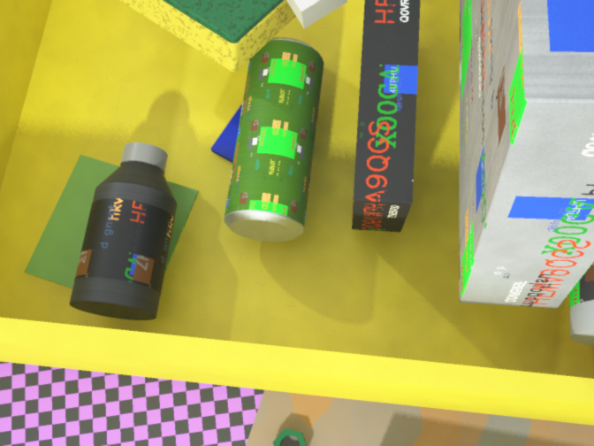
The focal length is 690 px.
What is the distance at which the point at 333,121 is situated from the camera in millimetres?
516

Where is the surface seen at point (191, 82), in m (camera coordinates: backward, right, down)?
(-0.534, -0.081, -0.107)

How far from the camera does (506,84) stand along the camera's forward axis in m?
0.237

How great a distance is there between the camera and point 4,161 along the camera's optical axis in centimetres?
51.7

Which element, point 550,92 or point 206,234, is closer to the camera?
point 550,92

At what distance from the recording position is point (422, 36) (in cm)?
53.4

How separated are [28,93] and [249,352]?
0.312 m

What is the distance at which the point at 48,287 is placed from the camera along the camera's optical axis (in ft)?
1.601

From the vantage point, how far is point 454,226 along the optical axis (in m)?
0.483

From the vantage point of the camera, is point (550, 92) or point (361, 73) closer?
point (550, 92)

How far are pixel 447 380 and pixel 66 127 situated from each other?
346 millimetres

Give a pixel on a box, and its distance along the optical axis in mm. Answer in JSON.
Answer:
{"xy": [386, 115], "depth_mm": 415}

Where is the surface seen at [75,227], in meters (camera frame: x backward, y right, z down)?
(-0.499, -0.157, 0.003)

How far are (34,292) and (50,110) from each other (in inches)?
5.58

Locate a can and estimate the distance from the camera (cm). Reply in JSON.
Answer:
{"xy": [275, 142], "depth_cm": 44.9}

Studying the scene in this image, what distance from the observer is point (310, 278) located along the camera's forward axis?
1.567ft

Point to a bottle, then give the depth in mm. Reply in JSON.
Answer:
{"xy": [127, 239], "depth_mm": 436}

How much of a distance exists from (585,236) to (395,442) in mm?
216

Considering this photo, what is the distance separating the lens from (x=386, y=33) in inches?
16.81
